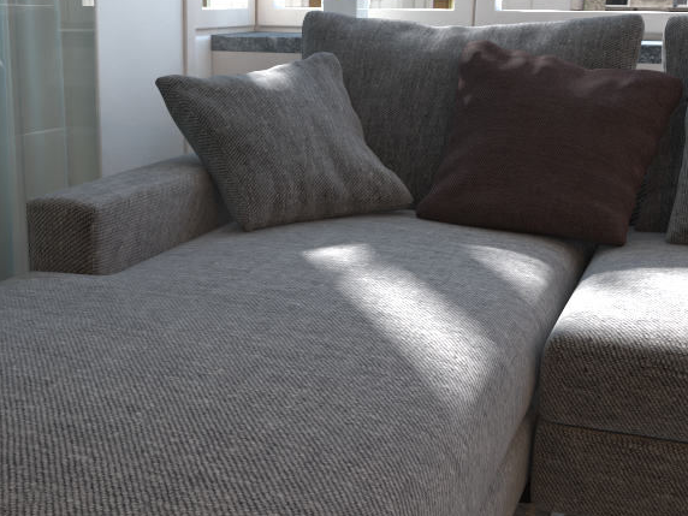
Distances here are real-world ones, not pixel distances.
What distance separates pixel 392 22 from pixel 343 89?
0.25 metres

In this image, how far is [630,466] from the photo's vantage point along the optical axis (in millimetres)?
1722

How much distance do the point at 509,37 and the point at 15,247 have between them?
48.9 inches

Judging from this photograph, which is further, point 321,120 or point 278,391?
point 321,120

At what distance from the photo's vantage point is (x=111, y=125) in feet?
8.58

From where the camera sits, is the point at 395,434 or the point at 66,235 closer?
the point at 395,434

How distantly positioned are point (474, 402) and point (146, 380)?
0.43m

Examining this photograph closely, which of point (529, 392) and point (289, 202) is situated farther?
point (289, 202)

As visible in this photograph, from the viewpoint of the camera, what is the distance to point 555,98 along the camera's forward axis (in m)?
2.36

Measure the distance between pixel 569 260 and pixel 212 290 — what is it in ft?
2.72

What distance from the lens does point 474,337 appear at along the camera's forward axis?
1.63 meters

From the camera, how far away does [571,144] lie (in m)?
2.31

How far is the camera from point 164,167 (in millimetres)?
2299

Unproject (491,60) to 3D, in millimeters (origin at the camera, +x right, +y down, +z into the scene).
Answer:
(329, -444, 2457)

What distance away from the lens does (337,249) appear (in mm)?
2092

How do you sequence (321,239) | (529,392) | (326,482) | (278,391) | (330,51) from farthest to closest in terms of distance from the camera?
1. (330,51)
2. (321,239)
3. (529,392)
4. (278,391)
5. (326,482)

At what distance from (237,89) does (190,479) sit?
141 centimetres

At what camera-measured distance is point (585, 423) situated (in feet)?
5.70

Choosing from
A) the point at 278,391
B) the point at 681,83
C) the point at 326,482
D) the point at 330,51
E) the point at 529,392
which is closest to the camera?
the point at 326,482

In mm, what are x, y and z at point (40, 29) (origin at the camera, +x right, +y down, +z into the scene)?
(-664, -500, 2293)

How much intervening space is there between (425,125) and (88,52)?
0.81m

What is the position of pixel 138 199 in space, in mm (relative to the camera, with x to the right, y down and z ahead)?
(-401, -115, 2056)

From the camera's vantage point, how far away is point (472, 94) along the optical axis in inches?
96.3
